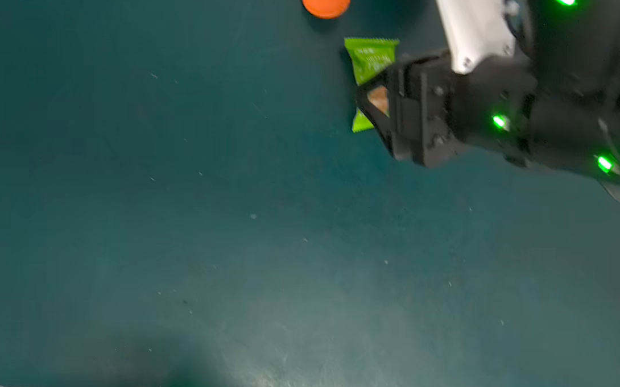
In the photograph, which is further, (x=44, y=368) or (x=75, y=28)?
(x=75, y=28)

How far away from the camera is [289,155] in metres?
0.345

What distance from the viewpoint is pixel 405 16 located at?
15.46 inches

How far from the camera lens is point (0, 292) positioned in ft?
0.932

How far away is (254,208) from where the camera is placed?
0.331 m

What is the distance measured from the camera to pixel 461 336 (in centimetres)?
35.1

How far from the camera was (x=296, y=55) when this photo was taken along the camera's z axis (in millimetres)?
362

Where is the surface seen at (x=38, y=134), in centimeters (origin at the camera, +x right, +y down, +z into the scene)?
(-21.5, -4.3, 30.7)

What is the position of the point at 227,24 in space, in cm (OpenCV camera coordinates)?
(-7.4, -14.2, 35.3)

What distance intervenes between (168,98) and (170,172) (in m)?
0.061

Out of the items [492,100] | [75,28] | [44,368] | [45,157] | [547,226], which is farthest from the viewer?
[547,226]

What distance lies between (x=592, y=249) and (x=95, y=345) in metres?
0.477

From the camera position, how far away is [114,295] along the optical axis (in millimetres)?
299

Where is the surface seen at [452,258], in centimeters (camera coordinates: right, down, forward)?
(13.6, 5.9, 36.2)

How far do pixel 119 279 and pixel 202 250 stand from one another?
2.60 inches

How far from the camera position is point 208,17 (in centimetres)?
35.0

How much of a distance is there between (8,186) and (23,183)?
0.010 m

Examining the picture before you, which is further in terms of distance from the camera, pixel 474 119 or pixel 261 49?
pixel 261 49

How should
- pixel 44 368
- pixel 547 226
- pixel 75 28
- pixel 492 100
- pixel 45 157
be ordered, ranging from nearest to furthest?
pixel 492 100, pixel 44 368, pixel 45 157, pixel 75 28, pixel 547 226

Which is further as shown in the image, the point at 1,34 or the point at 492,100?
the point at 1,34

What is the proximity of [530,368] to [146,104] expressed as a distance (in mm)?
420

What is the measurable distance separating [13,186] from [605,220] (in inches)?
21.91

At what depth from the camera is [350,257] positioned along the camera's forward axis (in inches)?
13.45
